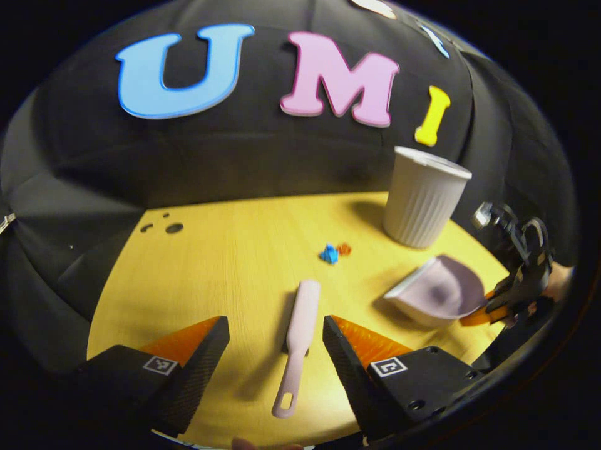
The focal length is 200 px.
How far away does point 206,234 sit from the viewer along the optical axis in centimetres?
45.1

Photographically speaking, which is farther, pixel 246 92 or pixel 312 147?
pixel 312 147

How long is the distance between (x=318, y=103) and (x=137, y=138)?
447 mm

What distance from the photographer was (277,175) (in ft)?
1.794

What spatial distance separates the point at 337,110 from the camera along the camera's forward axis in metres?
0.432

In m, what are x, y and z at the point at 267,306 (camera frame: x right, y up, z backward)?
(-0.052, -0.155, -0.306)

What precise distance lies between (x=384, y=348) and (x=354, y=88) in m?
0.569

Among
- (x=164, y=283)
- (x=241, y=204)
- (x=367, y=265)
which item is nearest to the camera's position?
(x=164, y=283)

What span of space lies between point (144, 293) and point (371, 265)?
0.474 meters

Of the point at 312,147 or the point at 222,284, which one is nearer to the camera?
the point at 222,284

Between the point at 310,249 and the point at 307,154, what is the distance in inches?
11.38

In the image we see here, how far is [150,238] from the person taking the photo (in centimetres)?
40.5

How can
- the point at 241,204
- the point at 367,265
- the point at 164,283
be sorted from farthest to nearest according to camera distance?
1. the point at 241,204
2. the point at 367,265
3. the point at 164,283

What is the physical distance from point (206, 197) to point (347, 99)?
1.620 feet

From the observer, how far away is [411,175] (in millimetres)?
415

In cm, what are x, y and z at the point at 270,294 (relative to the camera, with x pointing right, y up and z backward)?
(-5.0, -14.0, -33.0)

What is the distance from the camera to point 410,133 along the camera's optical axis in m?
0.538

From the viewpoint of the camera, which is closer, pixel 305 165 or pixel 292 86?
pixel 292 86

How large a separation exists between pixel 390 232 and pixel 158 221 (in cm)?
65.6

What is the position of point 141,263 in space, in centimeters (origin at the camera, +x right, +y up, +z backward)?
(-34.6, -9.6, -33.2)

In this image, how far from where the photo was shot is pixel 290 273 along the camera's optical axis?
0.380m

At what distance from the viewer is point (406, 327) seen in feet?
0.877

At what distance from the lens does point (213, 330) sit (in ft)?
0.351
